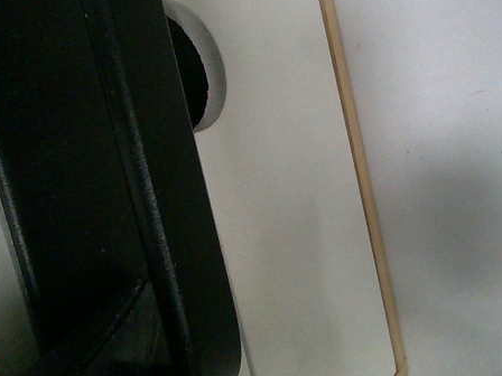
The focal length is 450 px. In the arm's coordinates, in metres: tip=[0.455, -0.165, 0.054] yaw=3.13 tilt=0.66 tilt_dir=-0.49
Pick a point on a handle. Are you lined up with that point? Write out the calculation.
Handle: pixel (78, 116)
Where the gripper would land if it went straight down: (466, 165)
Error right in the picture ~ -0.033 m
Error up in the picture ~ 0.034 m
Picture right, in the arm's axes = (cos(yaw), sin(yaw)) = (cos(3.13), sin(3.13)) = (-1.000, 0.012)
Picture up, in the arm's axes = (-sin(yaw), cos(yaw)) = (-0.012, -1.000)
Move = error right * picture right + error up * picture up = -0.033 * (-1.000, 0.012) + 0.034 * (-0.012, -1.000) = (0.033, -0.034) m
New position = tip + move = (0.455, -0.165) + (0.033, -0.034) = (0.488, -0.199) m
Distance to move = sqrt(0.033**2 + (-0.034)**2) = 0.047 m
Lined up (within 0.02 m)? 0.047 >= 0.02, so no
